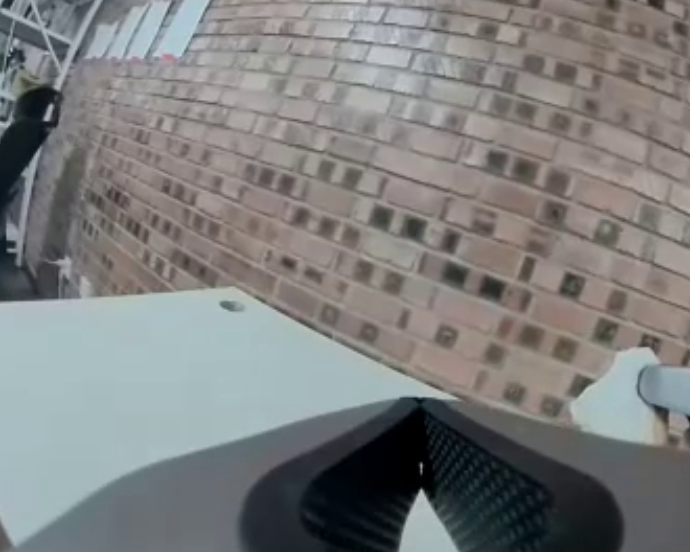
<question>The spot at [358, 145] and the table at pixel [126, 360]: which one is nearer to the camera?</question>
<answer>The table at pixel [126, 360].</answer>
<question>In this image, which is closer: the spot at [527, 220] or the spot at [553, 448]?</question>
<answer>Looks like the spot at [553, 448].</answer>
<question>Guess how far the spot at [481, 438] is from the lens. Answer in centimetres.</question>
<answer>About 7.9cm.</answer>
<question>What's the z-distance of the spot at [548, 442] from the camera? Answer in centimetres.</question>
<answer>I'd say 7.2cm.</answer>
